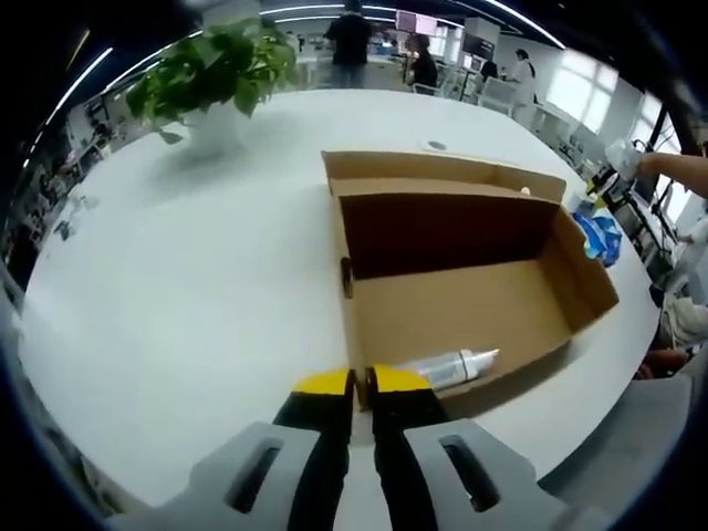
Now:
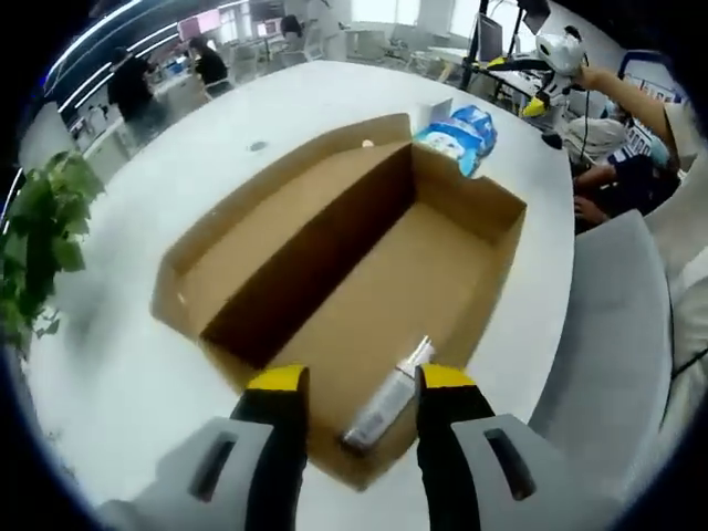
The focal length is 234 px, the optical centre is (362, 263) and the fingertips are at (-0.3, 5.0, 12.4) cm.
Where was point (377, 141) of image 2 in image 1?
[534, 192]
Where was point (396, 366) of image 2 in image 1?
[460, 352]
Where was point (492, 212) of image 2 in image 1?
[589, 302]
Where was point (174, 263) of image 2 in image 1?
[330, 164]
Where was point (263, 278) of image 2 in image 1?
[399, 204]
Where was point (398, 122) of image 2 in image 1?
[556, 186]
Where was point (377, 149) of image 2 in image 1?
[532, 195]
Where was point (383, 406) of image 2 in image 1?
[432, 374]
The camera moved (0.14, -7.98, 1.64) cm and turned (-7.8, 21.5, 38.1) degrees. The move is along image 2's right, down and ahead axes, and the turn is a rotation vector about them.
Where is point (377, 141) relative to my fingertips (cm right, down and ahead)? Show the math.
Same point in image 1: (534, 192)
Lens distortion: too large to triangulate
Depth ≈ 28.0 cm
Right of the camera ≈ 2.0 cm
Down from the camera ≈ -16.3 cm
From the fingertips = (right, down, depth) − fingertips = (2.0, -16.3, 28.0) − (-0.3, 5.0, 12.4) = (2.3, -21.3, 15.6) cm
Between the fingers? no
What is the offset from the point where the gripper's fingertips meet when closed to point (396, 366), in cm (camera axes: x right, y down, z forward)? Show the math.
Same point in image 1: (460, 352)
Lens distortion: too large to triangulate
Depth ≈ 20.6 cm
Right of the camera ≈ 3.2 cm
Down from the camera ≈ 9.8 cm
From the fingertips = (right, down, depth) − fingertips = (3.2, 9.8, 20.6) − (-0.3, 5.0, 12.4) = (3.5, 4.8, 8.2) cm
Between the fingers? no
